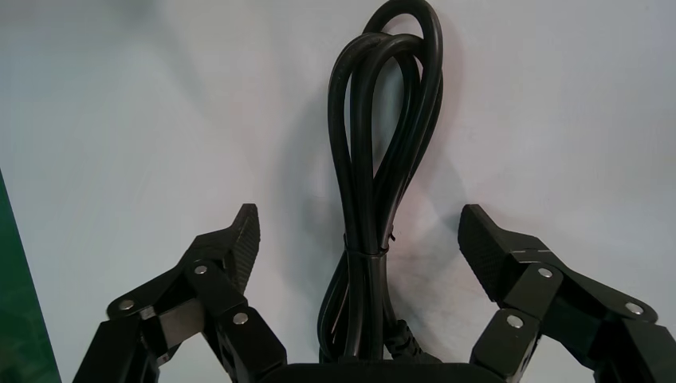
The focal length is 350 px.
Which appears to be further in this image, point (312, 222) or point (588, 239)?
point (312, 222)

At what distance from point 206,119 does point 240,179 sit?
1.51 inches

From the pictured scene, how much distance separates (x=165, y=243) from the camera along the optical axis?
236mm

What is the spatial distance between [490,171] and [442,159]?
2.2 centimetres

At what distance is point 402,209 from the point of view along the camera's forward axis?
0.171 m

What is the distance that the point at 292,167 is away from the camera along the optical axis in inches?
7.25

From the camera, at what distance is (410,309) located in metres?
0.186

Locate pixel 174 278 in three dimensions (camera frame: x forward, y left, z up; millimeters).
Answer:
(109, 52, -26)

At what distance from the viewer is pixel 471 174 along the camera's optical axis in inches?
6.12

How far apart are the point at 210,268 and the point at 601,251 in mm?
158

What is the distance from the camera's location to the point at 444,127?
0.153m

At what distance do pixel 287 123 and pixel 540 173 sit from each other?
11.9 centimetres

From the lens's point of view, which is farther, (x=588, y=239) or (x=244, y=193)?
(x=244, y=193)

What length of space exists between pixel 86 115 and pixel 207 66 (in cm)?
10.6

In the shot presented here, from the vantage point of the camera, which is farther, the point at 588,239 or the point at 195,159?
the point at 195,159

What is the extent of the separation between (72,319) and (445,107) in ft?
1.181

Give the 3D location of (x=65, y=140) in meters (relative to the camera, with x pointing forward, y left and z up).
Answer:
(0.240, 0.191, 0.038)

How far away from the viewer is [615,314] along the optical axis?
0.093m

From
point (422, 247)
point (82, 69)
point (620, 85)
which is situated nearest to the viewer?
point (620, 85)

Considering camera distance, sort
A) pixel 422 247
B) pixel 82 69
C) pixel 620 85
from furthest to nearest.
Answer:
pixel 82 69, pixel 422 247, pixel 620 85

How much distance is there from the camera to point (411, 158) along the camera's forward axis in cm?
14.4

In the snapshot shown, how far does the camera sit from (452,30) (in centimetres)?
14.1

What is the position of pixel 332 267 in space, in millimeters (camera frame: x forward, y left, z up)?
(195, 4, -40)
